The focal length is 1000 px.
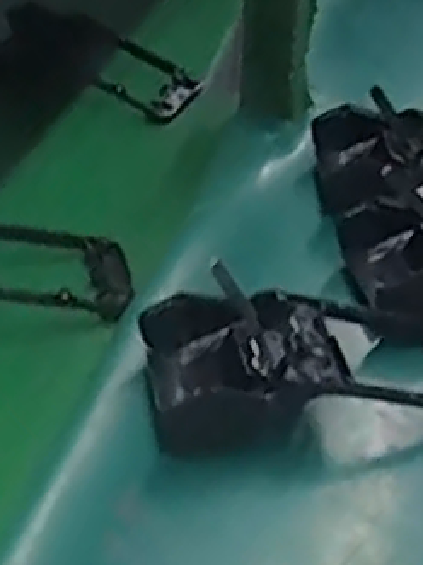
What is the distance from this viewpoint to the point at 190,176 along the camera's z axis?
69.3 cm

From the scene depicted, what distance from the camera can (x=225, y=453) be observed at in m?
0.483

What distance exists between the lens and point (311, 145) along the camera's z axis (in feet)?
2.332

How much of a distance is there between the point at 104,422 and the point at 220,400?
64 mm

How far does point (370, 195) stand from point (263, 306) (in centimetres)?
14.5

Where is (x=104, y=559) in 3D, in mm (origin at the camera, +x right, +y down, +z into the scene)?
(-46, 118, 426)

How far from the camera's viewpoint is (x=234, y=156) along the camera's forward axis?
0.722 m

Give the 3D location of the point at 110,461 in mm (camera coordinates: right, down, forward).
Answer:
(-48, 85, 475)

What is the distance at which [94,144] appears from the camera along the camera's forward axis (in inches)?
27.85

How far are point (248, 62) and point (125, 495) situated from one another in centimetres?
38.2

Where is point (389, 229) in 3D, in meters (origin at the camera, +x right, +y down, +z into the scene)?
(0.110, -0.033, 0.623)

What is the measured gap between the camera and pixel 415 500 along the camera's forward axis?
1.586 ft

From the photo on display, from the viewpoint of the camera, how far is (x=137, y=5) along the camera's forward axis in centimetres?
142.9

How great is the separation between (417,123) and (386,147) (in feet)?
0.096

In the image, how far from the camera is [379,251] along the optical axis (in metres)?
0.626

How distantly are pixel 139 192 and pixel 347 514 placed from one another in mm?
283

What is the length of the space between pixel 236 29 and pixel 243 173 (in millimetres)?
108

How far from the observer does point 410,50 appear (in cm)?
97.4
